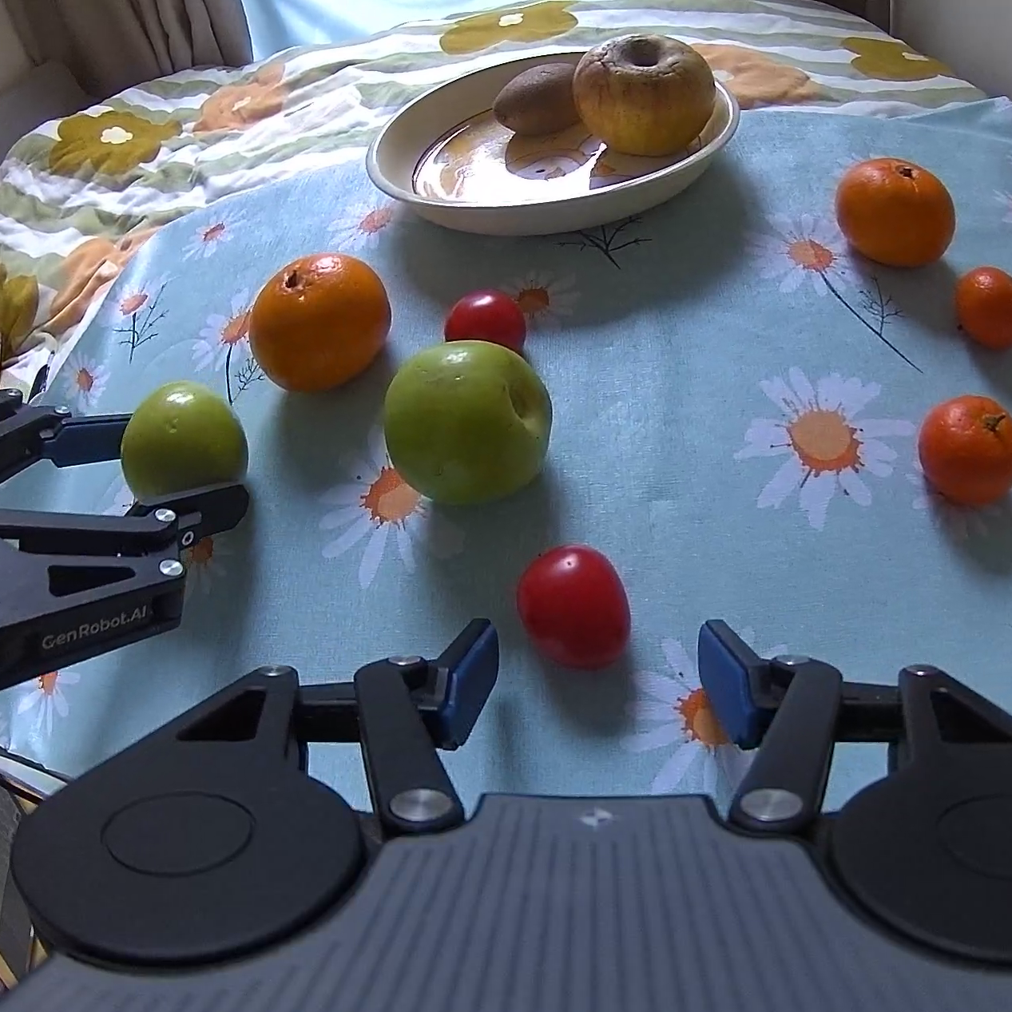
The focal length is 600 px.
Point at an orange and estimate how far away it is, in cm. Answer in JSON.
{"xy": [321, 319], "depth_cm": 20.3}
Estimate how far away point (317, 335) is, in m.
0.205
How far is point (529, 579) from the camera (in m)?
0.166
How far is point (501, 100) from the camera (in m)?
0.289
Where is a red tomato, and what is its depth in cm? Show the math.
Pixel: (574, 607)
Edge pixels: (546, 551), (603, 666)
Span in pixels = √((603 − 546)² + (666 − 551)²) = 128 px
Physical span ≈ 3.6 cm
Distance = focal length × physical span / span in pixels = 600 × 3.6 / 128 = 16.9 cm
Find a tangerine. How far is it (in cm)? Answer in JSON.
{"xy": [969, 438], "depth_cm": 16.7}
